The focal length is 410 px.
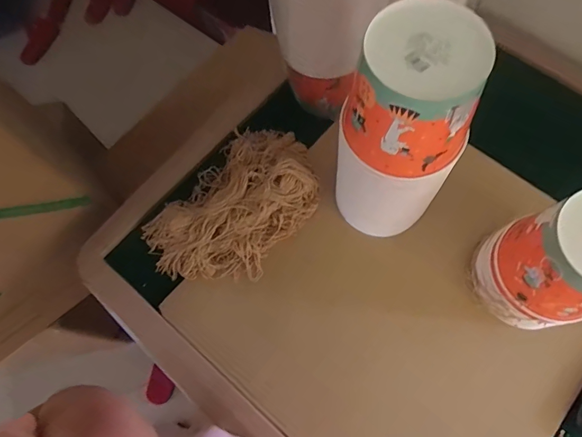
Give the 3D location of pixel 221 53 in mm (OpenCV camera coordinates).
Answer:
(-209, -499, 1261)

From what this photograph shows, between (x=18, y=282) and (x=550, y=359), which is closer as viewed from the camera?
(x=550, y=359)

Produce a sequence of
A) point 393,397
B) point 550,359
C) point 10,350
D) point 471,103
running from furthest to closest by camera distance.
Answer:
point 10,350
point 393,397
point 550,359
point 471,103

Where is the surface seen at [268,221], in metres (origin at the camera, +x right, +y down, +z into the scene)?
(-0.038, 0.006, 0.701)

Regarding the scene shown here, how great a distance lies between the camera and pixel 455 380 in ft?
2.324

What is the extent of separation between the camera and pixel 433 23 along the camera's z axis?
0.407 meters

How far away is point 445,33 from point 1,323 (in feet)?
3.148

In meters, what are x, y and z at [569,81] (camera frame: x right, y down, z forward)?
(0.514, -0.253, 0.731)

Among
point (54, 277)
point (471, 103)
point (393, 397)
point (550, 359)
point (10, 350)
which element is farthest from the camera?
point (10, 350)

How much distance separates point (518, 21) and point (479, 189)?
307mm

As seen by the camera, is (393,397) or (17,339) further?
(17,339)

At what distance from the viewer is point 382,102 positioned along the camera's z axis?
1.326 feet

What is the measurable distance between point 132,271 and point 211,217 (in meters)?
0.179

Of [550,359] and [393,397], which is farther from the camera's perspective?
[393,397]

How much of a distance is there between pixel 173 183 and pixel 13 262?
332 millimetres

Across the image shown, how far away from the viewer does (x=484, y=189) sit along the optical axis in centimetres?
79.6

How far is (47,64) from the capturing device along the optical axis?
82.13 inches

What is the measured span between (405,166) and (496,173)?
403 mm

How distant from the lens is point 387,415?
738mm

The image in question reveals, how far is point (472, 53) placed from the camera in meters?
0.398

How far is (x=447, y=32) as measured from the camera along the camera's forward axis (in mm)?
406

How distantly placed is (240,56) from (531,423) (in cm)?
114.8

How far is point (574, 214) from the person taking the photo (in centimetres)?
46.3
